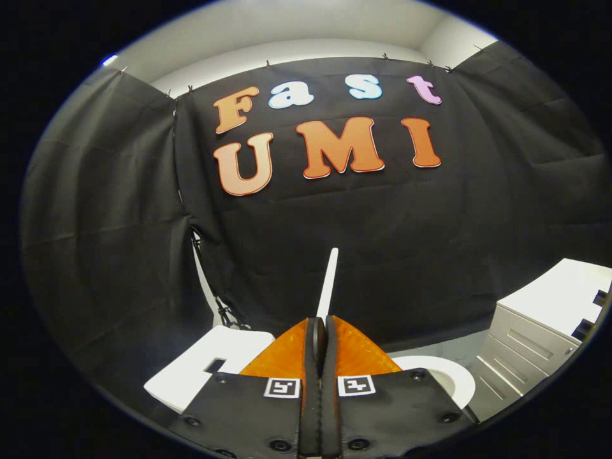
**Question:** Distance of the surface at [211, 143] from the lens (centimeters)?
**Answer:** That's 94.6 cm.

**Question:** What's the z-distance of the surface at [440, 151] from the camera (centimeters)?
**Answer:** About 76.9 cm.

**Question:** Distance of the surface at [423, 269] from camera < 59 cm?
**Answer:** No

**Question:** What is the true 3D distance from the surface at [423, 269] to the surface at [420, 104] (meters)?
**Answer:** The distance is about 0.986 m.

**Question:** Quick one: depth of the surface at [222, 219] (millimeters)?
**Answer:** Approximately 1062 mm.

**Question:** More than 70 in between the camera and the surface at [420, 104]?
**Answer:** No

